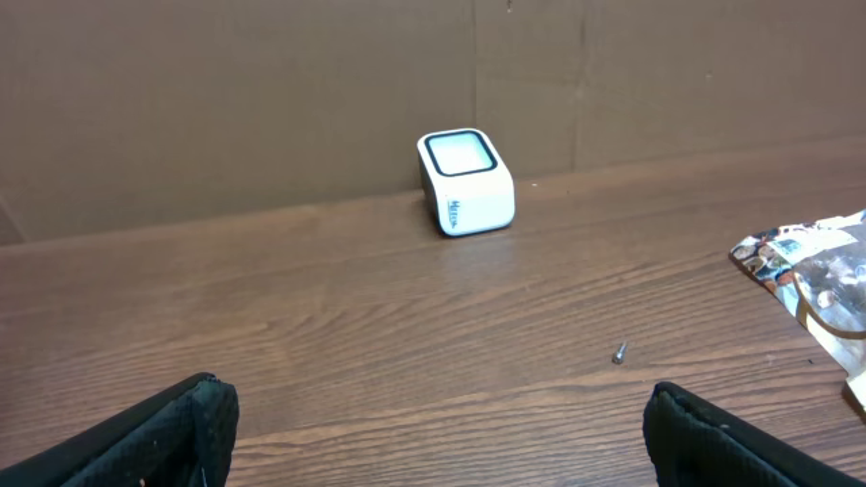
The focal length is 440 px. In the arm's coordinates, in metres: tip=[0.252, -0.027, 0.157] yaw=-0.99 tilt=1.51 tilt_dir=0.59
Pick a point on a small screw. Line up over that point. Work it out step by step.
Small screw: at (617, 357)
Where the gripper would land: below the picture
Gap right in the picture ≈ 0.126 m
Gap up in the picture ≈ 0.174 m
Picture right, in the arm's axes = (cos(yaw), sin(yaw)) = (cos(-0.99), sin(-0.99)) = (0.549, -0.836)
Picture up, in the arm's axes = (-sin(yaw), cos(yaw)) = (0.836, 0.549)
Move = gap right × picture right + gap up × picture up = 0.126 × (0.549, -0.836) + 0.174 × (0.836, 0.549) = (0.215, -0.010) m
Goal = tip + move = (0.252, -0.027) + (0.215, -0.010) = (0.467, -0.037) m
Distance to move = √(0.215² + (-0.010)²) = 0.215 m
Already lined up (within 0.02 m)? 0.215 ≥ 0.02, so no
